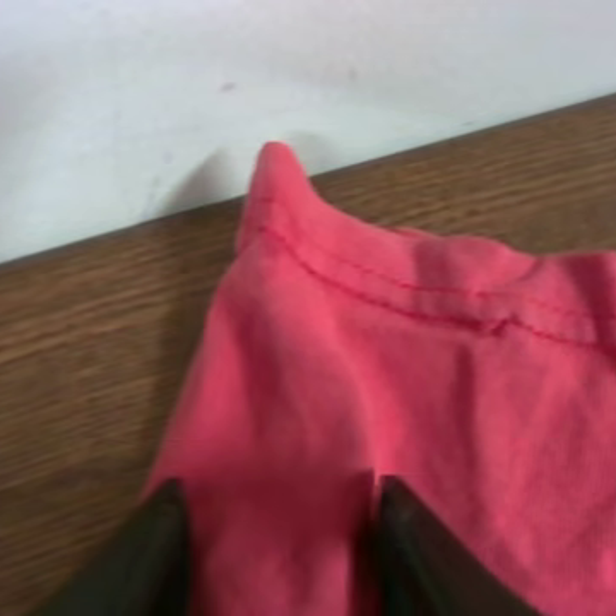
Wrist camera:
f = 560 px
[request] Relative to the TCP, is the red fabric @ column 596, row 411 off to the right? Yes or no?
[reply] Yes.
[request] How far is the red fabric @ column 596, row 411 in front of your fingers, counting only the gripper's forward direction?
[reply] About 18 millimeters.
